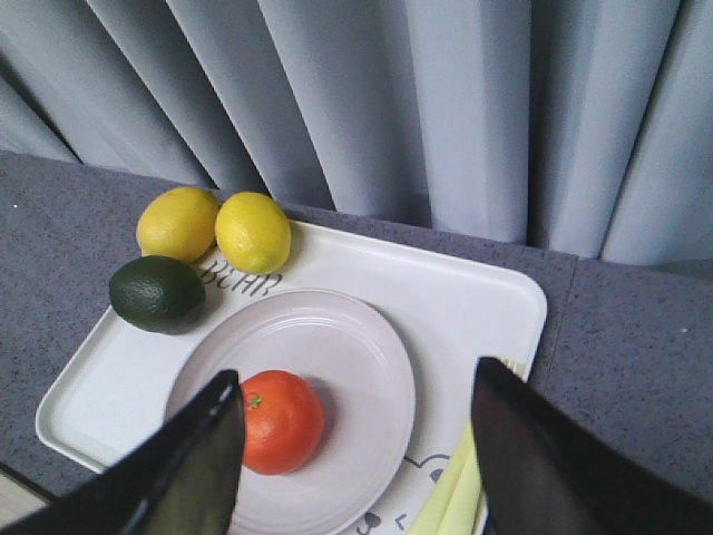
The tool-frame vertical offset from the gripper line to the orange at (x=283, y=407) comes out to 151 mm down.
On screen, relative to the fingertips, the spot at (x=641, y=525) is lower.
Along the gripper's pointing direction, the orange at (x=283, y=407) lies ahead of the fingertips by 206 mm.
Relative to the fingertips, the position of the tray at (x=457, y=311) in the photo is higher.
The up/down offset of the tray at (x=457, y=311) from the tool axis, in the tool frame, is 126 mm down.
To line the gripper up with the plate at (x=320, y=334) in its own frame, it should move 33 mm to the left and 152 mm down.
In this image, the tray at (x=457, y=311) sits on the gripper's right.
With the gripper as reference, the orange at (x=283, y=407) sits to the left.
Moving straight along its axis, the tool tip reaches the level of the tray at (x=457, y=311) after 298 mm.
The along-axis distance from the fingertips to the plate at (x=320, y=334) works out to 306 mm.
